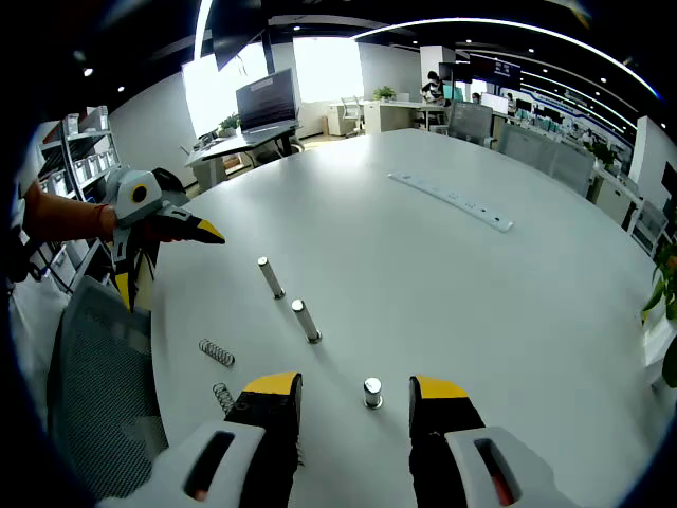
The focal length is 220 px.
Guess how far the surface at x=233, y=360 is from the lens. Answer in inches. Its depth is about 8.1 in.
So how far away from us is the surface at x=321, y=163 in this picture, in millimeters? Looks like 608 mm.
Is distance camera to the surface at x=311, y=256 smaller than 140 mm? No.
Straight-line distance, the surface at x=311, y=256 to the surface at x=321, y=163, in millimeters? 418 mm or so.
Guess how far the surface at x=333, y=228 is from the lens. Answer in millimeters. 359 mm from the camera.
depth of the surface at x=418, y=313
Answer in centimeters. Somewhere near 23.3 cm.
